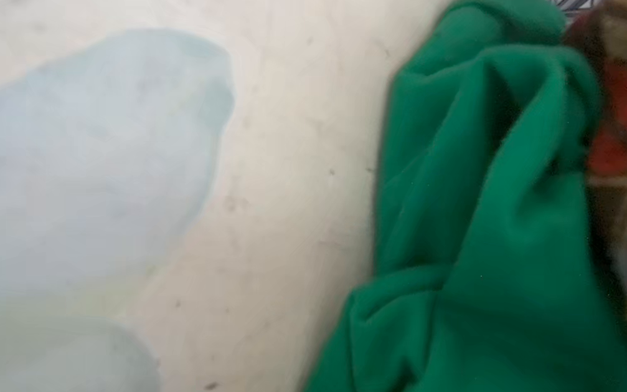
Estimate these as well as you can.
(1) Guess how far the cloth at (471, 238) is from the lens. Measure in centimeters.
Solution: Approx. 7.8 centimeters
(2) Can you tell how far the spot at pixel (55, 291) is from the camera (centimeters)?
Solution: Approx. 7.0 centimeters
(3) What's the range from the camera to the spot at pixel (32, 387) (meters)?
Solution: Approx. 0.068 meters
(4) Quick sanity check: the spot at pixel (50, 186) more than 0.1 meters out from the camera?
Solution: No
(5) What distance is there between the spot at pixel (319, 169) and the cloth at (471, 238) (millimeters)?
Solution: Approx. 43 millimeters
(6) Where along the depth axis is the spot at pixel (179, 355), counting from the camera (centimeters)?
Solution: Approx. 8.4 centimeters
